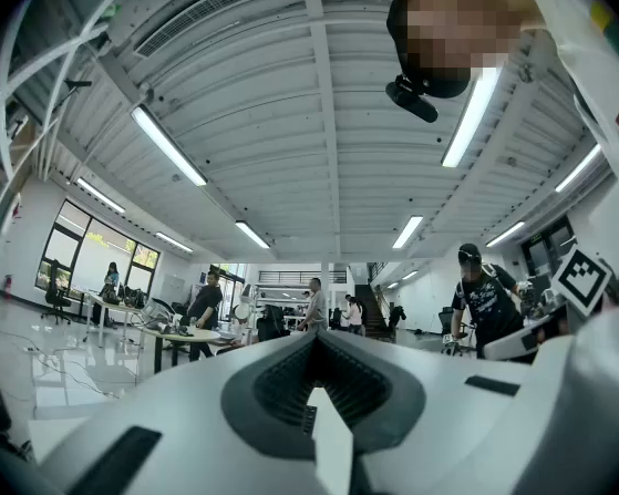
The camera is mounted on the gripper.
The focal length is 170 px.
Question: hey which is further back, the point at (298, 171) or the point at (227, 122)
Answer: The point at (298, 171)

Question: hey which is further back, the point at (313, 98) or the point at (162, 279)
Answer: The point at (162, 279)

Question: hey which is further back, the point at (339, 178) or the point at (255, 279)
Answer: The point at (255, 279)

Question: Range to the point at (446, 161)? Round it. Write numbers in words.
Answer: One hundred twenty-five centimetres

